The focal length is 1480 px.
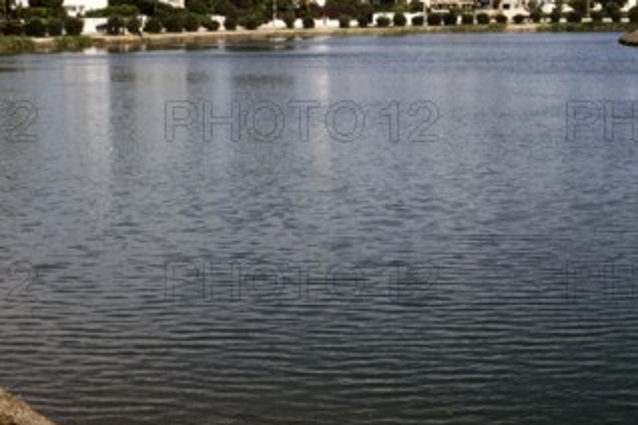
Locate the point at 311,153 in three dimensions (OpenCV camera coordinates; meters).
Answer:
(-0.24, -2.05, 51.18)

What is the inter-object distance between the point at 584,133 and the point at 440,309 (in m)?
35.0

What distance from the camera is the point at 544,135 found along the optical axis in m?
57.7

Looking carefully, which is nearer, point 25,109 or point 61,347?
point 61,347

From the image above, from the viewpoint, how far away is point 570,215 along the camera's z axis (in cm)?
3507

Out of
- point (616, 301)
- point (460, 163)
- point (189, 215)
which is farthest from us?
point (460, 163)

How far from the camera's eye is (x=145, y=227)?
3424 cm

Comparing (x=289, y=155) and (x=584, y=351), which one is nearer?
(x=584, y=351)

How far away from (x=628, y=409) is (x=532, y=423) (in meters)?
1.43

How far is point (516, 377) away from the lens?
20383 millimetres

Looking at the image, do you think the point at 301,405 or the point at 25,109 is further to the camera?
the point at 25,109

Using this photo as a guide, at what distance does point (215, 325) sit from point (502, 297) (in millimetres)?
5090

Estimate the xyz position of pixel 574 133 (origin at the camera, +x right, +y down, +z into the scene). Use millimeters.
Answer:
(10144, -3140, 58331)

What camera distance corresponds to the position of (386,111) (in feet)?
235

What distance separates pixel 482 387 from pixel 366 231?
43.8ft

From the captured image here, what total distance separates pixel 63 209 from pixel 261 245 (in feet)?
25.8

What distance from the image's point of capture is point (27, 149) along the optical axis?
53.2 m

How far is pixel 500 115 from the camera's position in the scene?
2709 inches

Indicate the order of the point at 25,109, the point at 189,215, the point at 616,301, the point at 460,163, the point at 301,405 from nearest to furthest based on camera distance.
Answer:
the point at 301,405
the point at 616,301
the point at 189,215
the point at 460,163
the point at 25,109

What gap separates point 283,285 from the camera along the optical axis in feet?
89.0

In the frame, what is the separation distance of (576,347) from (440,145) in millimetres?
32122

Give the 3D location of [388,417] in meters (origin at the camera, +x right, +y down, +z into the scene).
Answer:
(0.87, 2.59, 18.69)

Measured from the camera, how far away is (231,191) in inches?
1600
